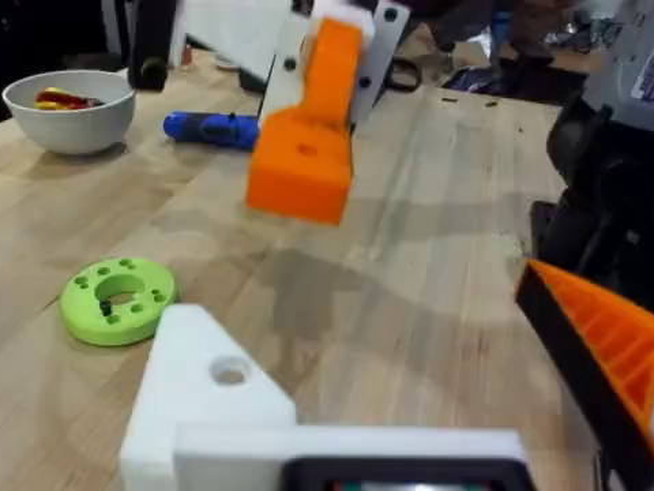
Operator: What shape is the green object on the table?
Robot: A round disc with a central hole
Operator: distance from camera to the spot seen at (x=211, y=130)? Use inches.
Robot: 24.9 in
Operator: Could you check which is nearer to the camera, the surface at (x=300, y=70) or the holder seen at (x=217, y=389)?
Robot: the holder seen at (x=217, y=389)
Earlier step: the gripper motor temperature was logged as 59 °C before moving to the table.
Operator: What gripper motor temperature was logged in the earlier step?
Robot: 59 °C
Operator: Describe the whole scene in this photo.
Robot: A light wooden table is seen from a camera mounted near a gripper, with orange, white and black parts at the edges and top of the view. On the table are a green ring-like disc with holes, a blue cylindrical object and a pale bowl with some colourful items inside. The background is cluttered and partly dark.
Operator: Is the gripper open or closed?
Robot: The gripper looks open, with a wide gap between its orange fingers.
